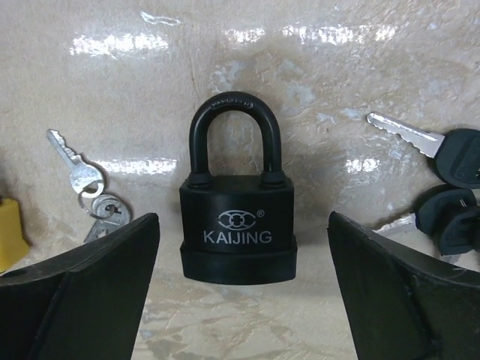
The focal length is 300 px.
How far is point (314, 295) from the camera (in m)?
0.177
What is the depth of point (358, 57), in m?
0.127
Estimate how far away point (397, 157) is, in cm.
14.2
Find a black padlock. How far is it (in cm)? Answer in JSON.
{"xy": [237, 217], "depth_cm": 13.1}
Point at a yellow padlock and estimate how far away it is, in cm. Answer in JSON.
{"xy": [13, 247], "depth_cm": 16.2}
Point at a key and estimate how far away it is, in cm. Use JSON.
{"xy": [85, 175], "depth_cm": 15.7}
